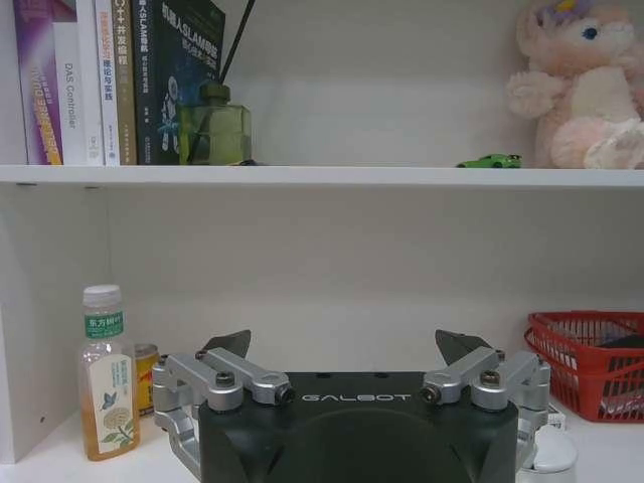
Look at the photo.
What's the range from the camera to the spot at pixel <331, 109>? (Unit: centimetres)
65.6 centimetres.
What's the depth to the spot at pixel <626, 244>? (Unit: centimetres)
69.6 centimetres.
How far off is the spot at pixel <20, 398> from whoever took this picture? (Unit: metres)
0.473 metres.
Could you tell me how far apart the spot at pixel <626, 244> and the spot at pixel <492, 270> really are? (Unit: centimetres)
24.4 centimetres.
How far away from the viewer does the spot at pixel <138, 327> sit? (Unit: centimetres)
69.1 centimetres.
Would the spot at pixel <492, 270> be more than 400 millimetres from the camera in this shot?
Yes.
